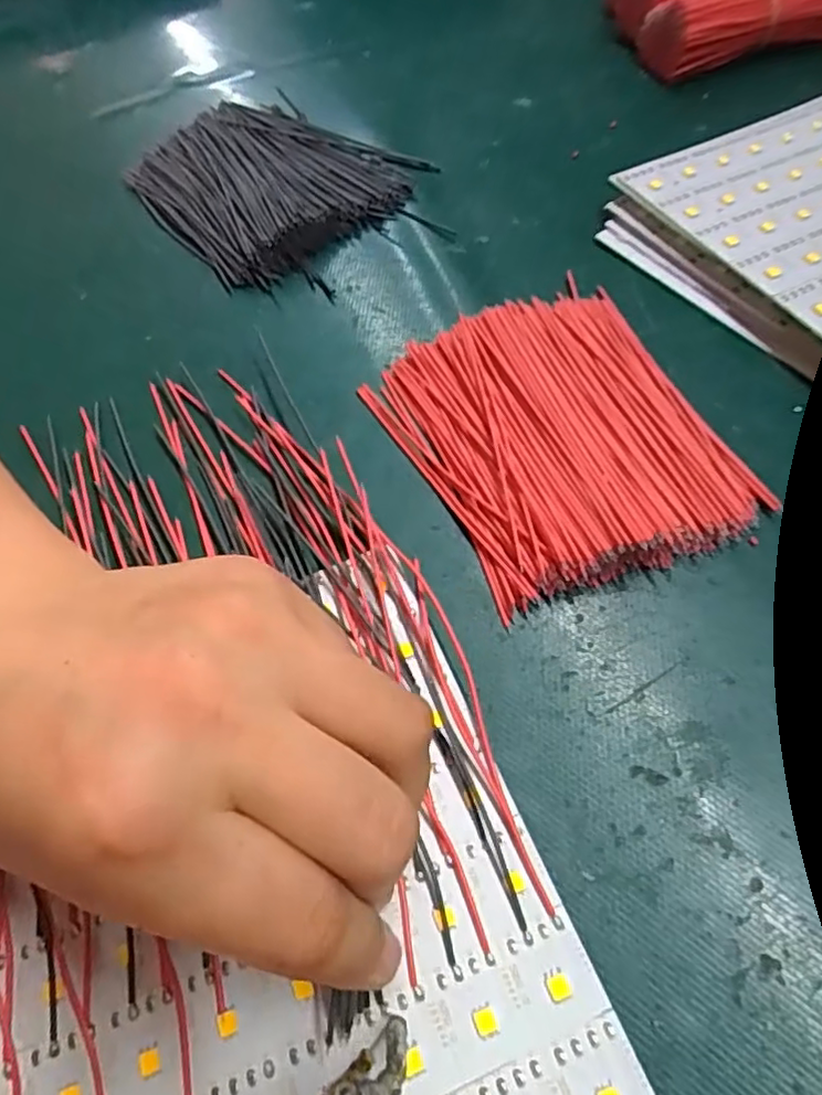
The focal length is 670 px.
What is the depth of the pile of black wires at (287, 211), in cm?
33.4
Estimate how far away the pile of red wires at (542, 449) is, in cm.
24.0
